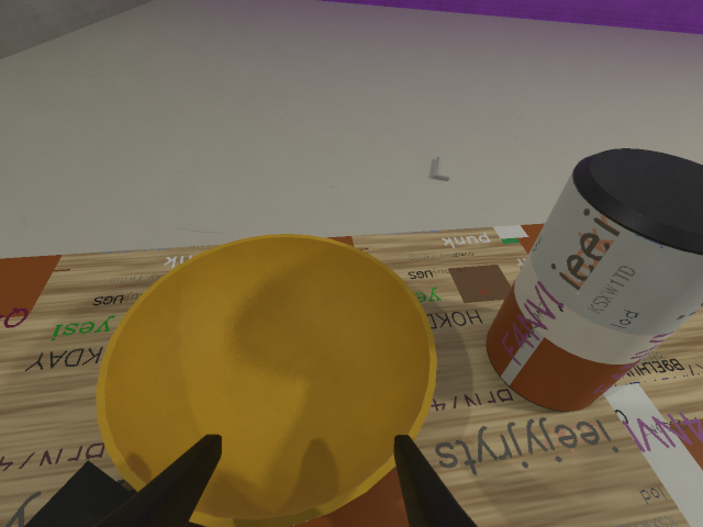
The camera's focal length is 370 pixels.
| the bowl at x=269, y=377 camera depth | 203 mm |
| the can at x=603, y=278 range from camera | 139 mm |
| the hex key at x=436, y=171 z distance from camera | 367 mm |
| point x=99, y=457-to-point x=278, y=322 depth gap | 53 mm |
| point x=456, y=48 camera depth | 688 mm |
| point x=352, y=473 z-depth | 153 mm |
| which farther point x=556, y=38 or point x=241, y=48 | Point x=556, y=38 |
